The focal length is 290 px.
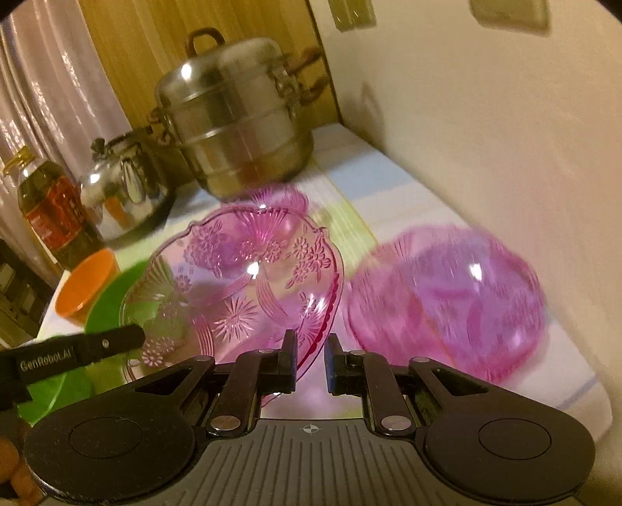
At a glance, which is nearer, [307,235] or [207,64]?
[307,235]

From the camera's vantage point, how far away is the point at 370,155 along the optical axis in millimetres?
528

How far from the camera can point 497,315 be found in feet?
0.770

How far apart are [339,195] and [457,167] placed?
0.635 feet

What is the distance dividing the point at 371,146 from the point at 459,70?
0.338 meters

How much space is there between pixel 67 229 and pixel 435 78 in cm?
80.0

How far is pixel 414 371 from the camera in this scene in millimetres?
82

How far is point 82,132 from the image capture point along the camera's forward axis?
115.0cm

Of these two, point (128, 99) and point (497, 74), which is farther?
point (128, 99)

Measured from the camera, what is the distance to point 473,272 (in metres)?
0.270

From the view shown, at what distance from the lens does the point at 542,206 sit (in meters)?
0.203

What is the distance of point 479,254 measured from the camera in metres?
0.266

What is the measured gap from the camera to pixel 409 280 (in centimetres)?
29.6

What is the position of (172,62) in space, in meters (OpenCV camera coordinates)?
(-0.325, -0.490, 0.500)

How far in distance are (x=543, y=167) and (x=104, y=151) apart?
30.47 inches

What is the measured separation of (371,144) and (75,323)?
676mm

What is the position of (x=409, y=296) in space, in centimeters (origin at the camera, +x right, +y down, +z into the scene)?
(10.3, 2.7, 28.9)

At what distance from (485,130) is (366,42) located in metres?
0.293

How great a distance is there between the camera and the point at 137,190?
50.6cm

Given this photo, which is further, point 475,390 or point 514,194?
point 514,194

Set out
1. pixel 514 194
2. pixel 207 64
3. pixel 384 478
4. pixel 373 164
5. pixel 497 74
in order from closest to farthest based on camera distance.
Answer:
1. pixel 384 478
2. pixel 497 74
3. pixel 514 194
4. pixel 207 64
5. pixel 373 164

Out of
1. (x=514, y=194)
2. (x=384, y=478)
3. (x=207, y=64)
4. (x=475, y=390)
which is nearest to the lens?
(x=384, y=478)

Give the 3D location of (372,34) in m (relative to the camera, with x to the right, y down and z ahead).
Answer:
(0.100, -0.379, 0.346)
